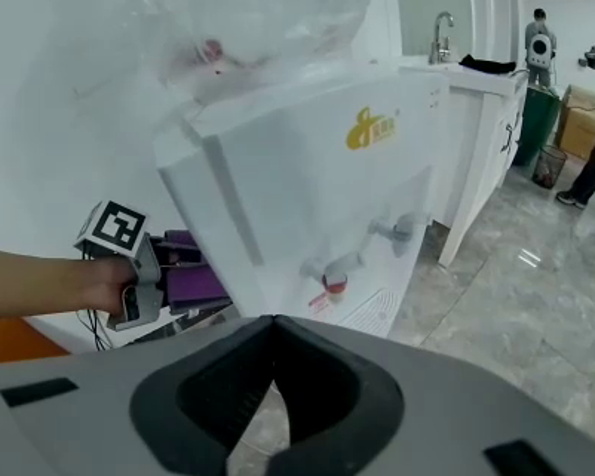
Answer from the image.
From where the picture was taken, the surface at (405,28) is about 707 mm away.
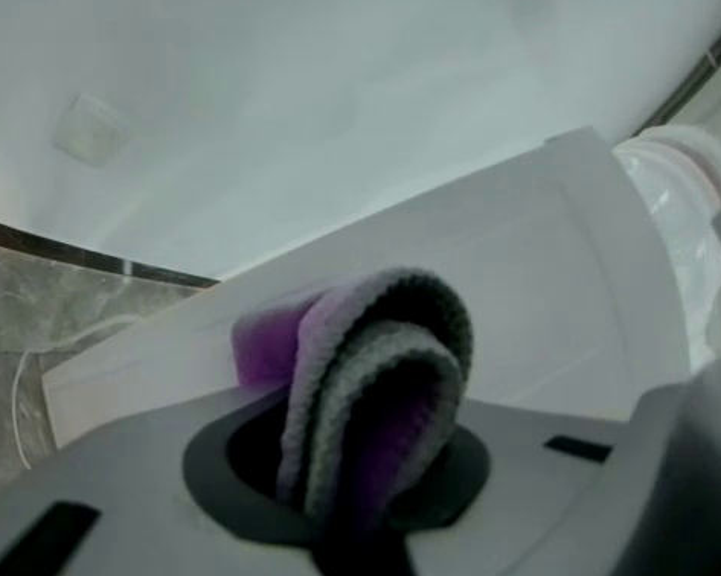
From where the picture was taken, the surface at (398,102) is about 313 mm away.
